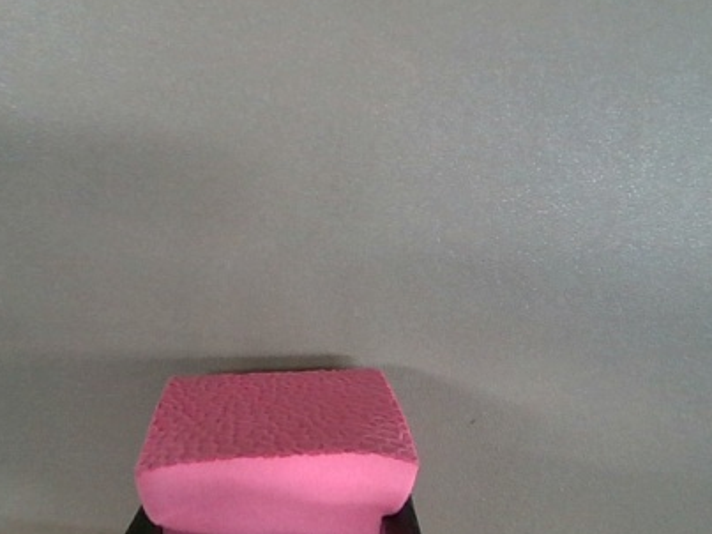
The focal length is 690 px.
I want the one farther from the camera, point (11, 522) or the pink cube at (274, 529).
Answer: Point (11, 522)
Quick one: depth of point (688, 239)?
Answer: 218mm
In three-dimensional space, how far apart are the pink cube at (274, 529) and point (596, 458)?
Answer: 129mm
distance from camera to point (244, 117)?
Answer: 201mm
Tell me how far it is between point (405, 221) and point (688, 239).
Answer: 89mm
